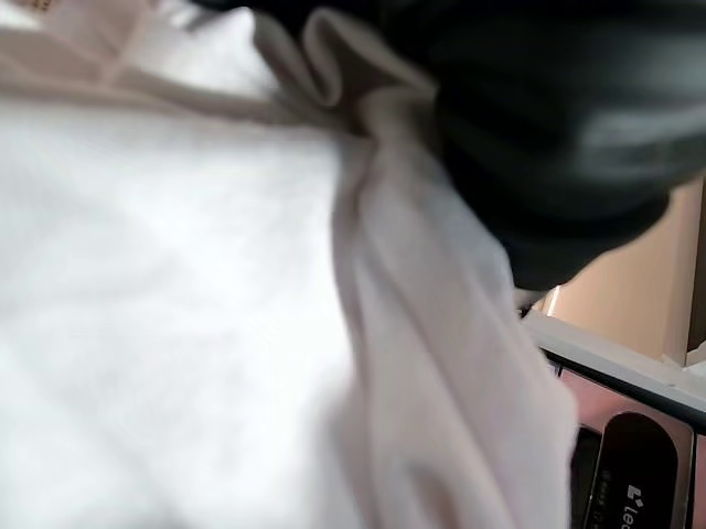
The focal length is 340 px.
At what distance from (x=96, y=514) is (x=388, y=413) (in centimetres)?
7.8

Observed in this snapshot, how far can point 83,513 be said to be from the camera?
0.086 m

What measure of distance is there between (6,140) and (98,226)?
0.098 ft

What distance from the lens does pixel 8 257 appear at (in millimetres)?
86

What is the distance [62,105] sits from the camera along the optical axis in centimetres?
9.1

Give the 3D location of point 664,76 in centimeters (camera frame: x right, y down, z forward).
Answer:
(6.2, -4.2, 7.0)

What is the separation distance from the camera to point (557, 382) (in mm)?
100

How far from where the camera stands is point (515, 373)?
0.308 feet

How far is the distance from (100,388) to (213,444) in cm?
3.2

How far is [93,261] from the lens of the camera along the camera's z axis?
0.091m

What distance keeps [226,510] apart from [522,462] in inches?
3.08

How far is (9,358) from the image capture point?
85 millimetres

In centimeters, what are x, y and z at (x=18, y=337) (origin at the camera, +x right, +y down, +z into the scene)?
(-8.5, 1.3, 8.6)

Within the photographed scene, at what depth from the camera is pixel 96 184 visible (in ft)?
0.293

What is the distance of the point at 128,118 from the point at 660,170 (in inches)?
5.41

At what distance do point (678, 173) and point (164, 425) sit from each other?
0.146 metres

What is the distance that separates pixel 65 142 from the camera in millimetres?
88

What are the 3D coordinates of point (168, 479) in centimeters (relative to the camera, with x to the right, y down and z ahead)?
(-4.9, 5.0, 8.8)
